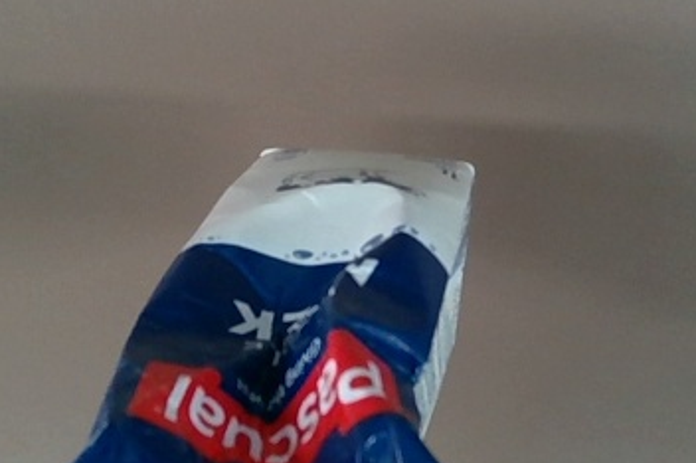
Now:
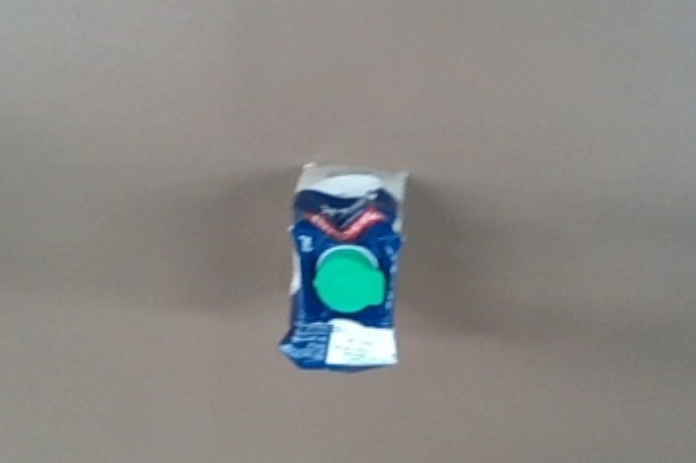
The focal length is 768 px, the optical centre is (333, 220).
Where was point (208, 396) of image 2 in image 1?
hidden
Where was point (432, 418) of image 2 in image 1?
[633, 347]
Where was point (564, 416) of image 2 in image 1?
out of view
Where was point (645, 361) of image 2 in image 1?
out of view
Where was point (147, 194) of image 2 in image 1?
[303, 85]
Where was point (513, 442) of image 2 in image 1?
out of view
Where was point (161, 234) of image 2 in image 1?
[319, 136]
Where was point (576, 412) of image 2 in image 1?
out of view
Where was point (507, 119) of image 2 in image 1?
out of view
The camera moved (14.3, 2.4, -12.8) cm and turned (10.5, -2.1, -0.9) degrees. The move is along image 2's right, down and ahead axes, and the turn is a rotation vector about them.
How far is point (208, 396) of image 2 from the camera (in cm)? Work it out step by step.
Match in image 1: hidden, so can't triangulate
Estimated depth: about 62.6 cm
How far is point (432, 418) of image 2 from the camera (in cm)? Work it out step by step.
Match in image 1: (633, 347)
Lens distortion: small
With the camera's turn undone = (633, 347) rotated by (-10.5, 2.1, 0.9) degrees = (679, 507)
Disparity in x = 679 - 432 = 247 px
Pixels from centre = 679 - 333 = 346 px
Depth = (focal length * move right - pixels from centre * move ahead) / disparity = (768 * 14.3 - 346 * (-12.8)) / 247 = (10982.4 - (-4428.8)) / 247 = 15411.2 / 247 = 62.4 cm
